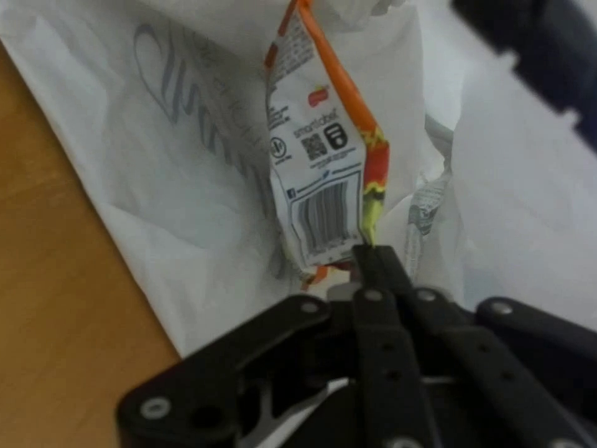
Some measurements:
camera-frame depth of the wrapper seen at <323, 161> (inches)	7.2
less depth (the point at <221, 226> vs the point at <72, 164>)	point at <72, 164>
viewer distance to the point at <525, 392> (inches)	3.3
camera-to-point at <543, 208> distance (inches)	9.4
